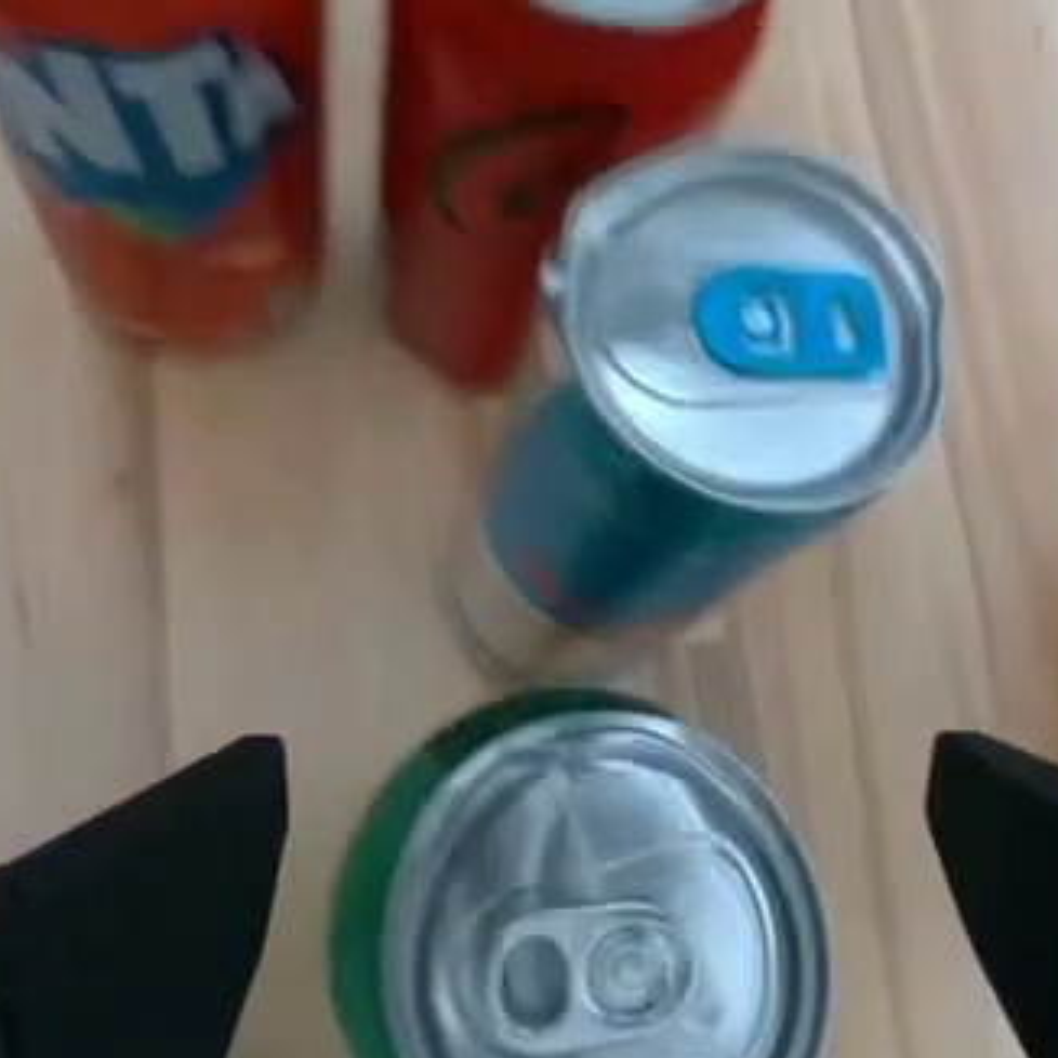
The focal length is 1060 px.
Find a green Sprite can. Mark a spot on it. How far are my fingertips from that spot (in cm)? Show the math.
Where the fingertips would meet: pixel (624, 773), depth ≈ 10.9 cm
Green Sprite can: pixel (582, 959), depth ≈ 11.7 cm
Ahead = object depth - fingertip depth = 11.7 - 10.9 = 0.8 cm
Right of the fingertips ≈ -0.4 cm
Down from the fingertips ≈ 2.2 cm
Total distance = sqrt(ahead^2 + right^2 + down^2) = sqrt(0.8^2 + (-0.4)^2 + 2.2^2) = 2.4 cm
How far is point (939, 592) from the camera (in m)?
0.28
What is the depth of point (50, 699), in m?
0.23
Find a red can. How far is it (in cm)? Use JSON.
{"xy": [546, 86], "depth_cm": 16.4}
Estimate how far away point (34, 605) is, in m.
0.24
